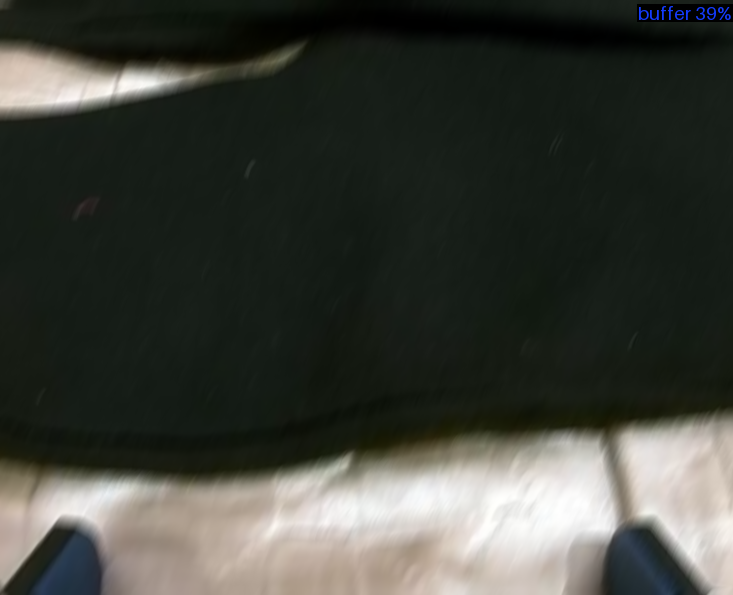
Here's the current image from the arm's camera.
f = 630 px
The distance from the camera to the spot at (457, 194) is 0.176 m.
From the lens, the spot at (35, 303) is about 0.149 m away.
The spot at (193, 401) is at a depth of 0.130 m.
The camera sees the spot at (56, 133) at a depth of 0.211 m.
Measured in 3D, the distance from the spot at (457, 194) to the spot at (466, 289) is 0.039 m.
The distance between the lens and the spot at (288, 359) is 0.138 m.
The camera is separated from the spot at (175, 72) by 0.260 m.
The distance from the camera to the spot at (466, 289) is 0.149 m.
